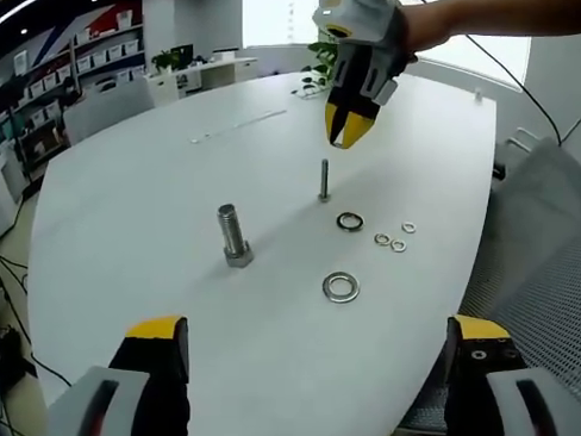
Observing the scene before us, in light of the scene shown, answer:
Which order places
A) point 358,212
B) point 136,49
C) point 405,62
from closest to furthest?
point 405,62
point 358,212
point 136,49

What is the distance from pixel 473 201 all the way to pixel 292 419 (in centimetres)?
40.6

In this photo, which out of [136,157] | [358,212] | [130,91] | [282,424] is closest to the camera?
[282,424]

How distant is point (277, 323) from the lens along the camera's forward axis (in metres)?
0.212

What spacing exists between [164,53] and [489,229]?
337.7cm

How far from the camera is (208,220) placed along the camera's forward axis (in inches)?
12.80

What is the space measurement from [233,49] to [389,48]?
384.8cm

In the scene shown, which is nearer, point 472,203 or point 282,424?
point 282,424

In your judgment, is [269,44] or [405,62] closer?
[405,62]

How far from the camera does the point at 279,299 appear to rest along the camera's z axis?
0.232 meters

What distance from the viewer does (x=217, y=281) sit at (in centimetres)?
24.9

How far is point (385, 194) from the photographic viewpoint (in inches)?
14.14

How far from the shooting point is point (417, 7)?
17.7 cm

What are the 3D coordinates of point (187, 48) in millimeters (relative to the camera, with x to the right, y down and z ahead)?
(-1406, -2207, 2571)

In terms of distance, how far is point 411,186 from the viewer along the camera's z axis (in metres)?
0.378

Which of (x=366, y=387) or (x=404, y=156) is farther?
(x=404, y=156)

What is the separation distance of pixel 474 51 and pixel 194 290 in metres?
2.852

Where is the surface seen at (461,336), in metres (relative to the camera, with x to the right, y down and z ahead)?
(0.071, 0.051, 0.080)

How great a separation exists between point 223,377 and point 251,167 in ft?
1.115

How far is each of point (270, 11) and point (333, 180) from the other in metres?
4.034

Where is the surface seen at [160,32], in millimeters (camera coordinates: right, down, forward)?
(-2334, -3147, 3042)

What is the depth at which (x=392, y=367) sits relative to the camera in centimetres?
17.1

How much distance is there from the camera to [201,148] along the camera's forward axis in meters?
0.512
